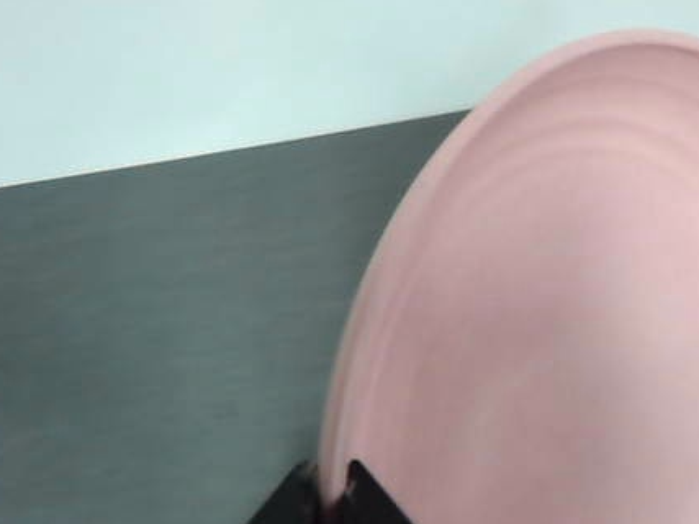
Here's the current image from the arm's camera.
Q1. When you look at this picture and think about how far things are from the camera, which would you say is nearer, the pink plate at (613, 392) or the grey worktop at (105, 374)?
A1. the pink plate

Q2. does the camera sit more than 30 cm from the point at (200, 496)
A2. yep

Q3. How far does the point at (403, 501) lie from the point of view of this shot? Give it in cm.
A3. 14.8 cm

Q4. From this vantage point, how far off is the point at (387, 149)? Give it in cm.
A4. 73.5 cm

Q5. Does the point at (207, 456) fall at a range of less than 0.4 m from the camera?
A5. nope

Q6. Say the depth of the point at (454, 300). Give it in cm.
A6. 17.0 cm

